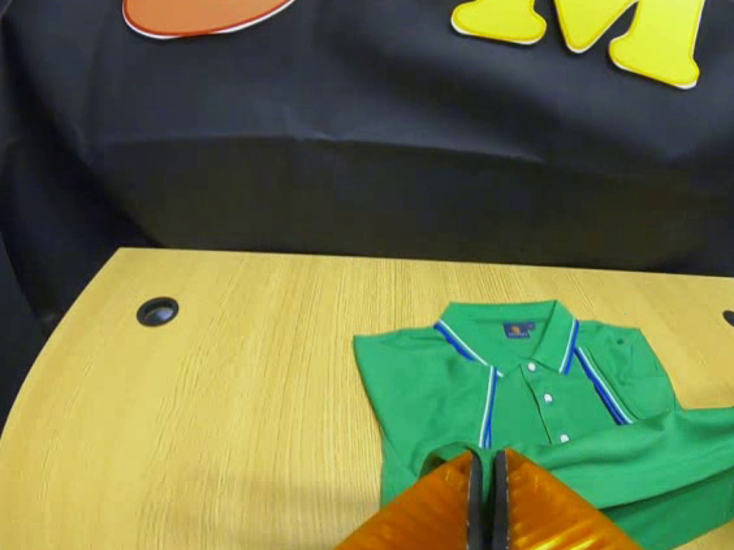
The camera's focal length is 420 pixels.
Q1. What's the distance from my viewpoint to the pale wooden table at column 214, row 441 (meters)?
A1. 0.296 m

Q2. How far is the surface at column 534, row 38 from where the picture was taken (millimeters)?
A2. 371 mm

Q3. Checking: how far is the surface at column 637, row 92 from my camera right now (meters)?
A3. 0.385 m

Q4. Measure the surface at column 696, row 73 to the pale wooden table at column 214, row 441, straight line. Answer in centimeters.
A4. 69.9 cm

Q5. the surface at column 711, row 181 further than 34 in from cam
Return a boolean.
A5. false

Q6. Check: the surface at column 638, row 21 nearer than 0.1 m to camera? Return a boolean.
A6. false

